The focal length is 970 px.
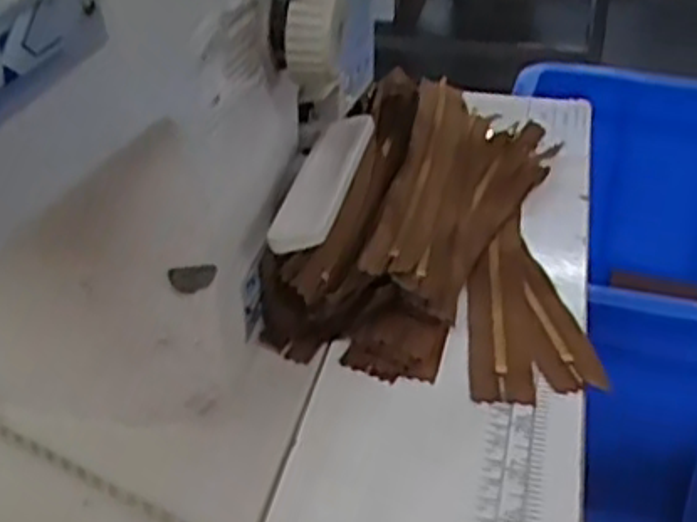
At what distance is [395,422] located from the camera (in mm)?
391

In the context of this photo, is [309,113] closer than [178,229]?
No

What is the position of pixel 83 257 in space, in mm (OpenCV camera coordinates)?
(-95, -1, 347)

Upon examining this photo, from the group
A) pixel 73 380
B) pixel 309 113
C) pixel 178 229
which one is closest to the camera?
pixel 178 229

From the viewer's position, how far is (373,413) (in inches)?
15.46

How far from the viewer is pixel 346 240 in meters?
0.458

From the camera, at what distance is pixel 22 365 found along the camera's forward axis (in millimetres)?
381

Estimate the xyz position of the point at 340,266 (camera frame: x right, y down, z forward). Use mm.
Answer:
(-4, 2, 444)

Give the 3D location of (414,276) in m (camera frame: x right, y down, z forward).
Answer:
(0.030, 0.007, 0.442)

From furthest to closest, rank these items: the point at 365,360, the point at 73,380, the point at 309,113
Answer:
the point at 309,113, the point at 365,360, the point at 73,380

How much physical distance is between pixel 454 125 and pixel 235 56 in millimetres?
206

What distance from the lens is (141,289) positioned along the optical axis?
13.95 inches

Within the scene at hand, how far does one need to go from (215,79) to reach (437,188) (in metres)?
0.177

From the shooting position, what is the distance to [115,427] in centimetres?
38.4

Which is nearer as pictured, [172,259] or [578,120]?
[172,259]

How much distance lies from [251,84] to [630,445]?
0.373m

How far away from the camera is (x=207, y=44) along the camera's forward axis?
0.330 metres

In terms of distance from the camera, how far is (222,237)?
365 mm

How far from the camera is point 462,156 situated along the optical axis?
51.0 cm

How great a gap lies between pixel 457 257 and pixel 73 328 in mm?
192

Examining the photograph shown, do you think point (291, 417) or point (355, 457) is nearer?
point (355, 457)

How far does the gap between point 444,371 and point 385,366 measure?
25mm
